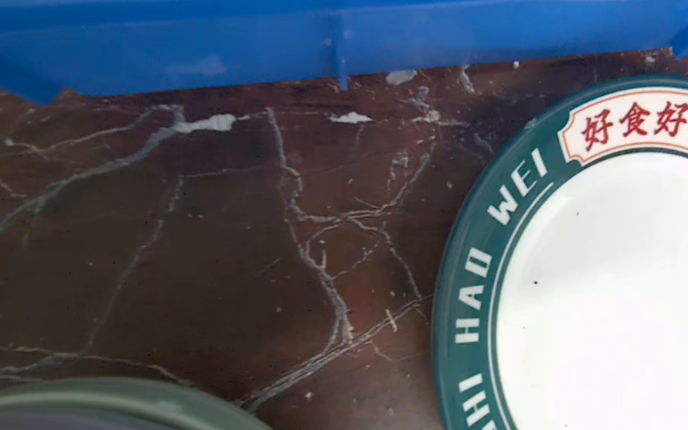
What's the depth to the spot at (638, 250)?
A: 209 mm
B: 350 mm
A
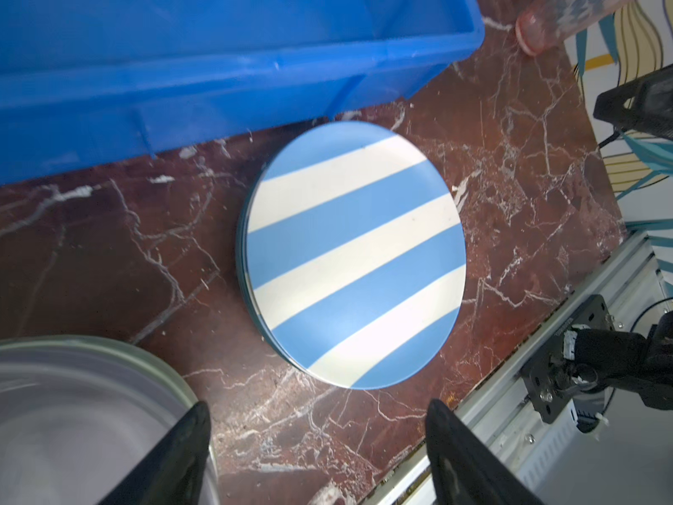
What's the depth to the spot at (118, 72)?
A: 214 mm
B: 113 mm
C: 766 mm
D: 404 mm
B
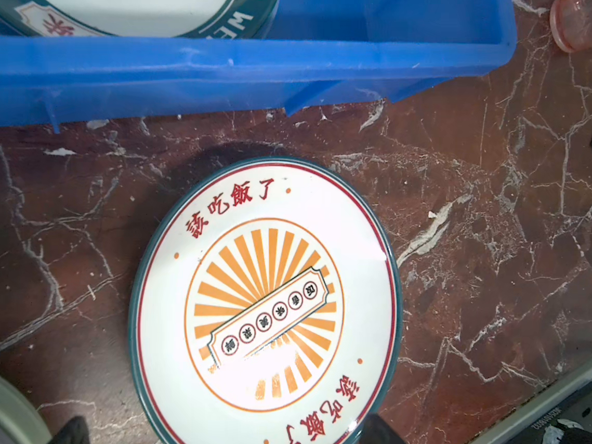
What's the depth to the spot at (244, 33)?
A: 412 mm
B: 207 mm
B
